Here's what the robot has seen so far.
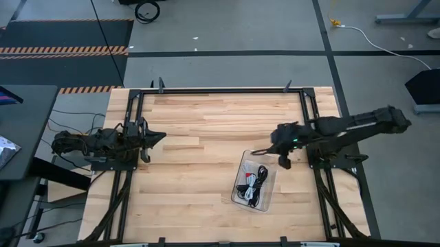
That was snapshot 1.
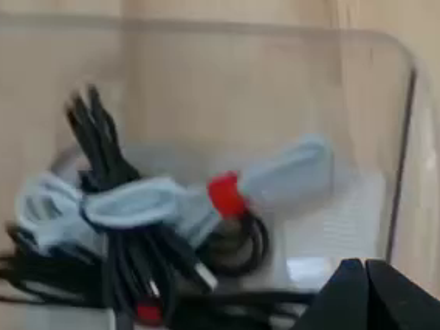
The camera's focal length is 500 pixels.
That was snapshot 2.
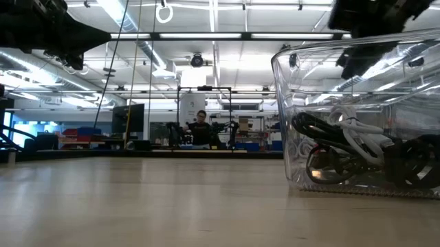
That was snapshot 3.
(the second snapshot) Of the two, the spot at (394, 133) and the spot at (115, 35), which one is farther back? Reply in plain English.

The farther one is the spot at (115, 35).

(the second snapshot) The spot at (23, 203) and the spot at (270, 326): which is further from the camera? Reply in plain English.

The spot at (23, 203) is the farther one.

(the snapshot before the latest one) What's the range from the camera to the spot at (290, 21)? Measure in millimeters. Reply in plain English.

About 315 mm from the camera.

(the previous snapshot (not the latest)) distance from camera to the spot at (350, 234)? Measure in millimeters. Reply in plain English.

I'd estimate 252 mm.

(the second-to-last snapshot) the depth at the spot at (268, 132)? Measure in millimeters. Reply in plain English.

The depth is 292 mm.

